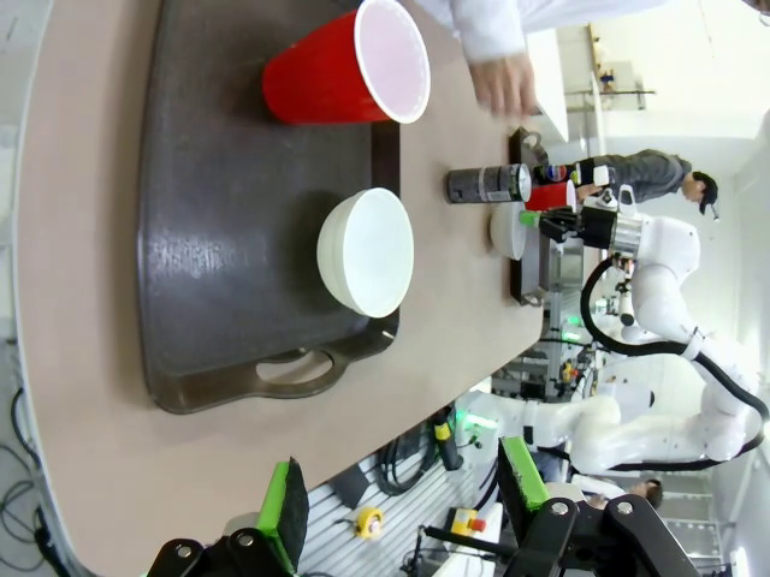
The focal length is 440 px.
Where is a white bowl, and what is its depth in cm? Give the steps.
Location: (365, 253)
Edge pixels: (365, 190), (365, 315)
Apparent span = 315 - 190 = 125 px
True span: about 10.3 cm
Depth = focal length * true span / apparent span = 440 * 10.3 / 125 = 36.3 cm
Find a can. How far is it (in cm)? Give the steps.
Location: (507, 183)
Edge pixels: (487, 167), (489, 202)
Apparent span = sqrt((489 - 487)^2 + (202 - 167)^2) = 35 px
True span: about 4.8 cm
Depth = focal length * true span / apparent span = 440 * 4.8 / 35 = 60.3 cm
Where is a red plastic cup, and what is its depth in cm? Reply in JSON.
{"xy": [359, 69], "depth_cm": 24.6}
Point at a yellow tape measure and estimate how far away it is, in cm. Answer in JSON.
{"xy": [369, 517], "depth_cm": 72.9}
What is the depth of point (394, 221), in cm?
39.4
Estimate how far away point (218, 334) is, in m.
0.302
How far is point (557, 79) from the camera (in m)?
1.457
